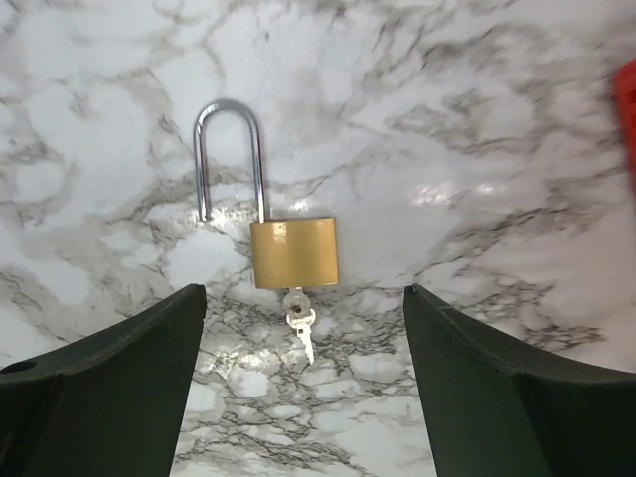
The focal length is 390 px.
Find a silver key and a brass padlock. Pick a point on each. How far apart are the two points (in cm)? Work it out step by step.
Silver key: at (303, 323), depth ≈ 27.8 cm
Brass padlock: at (294, 250), depth ≈ 25.6 cm
Gap across the image ≈ 5.2 cm
Depth gap = 27.8 - 25.6 = 2.2 cm
Distance = √(gap across the image² + depth gap²) = √(5.2² + 2.2²) = 5.6 cm
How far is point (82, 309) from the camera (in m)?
0.281
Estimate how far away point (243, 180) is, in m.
0.268
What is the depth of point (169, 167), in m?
0.267
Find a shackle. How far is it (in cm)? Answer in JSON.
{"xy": [222, 104], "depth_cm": 26.1}
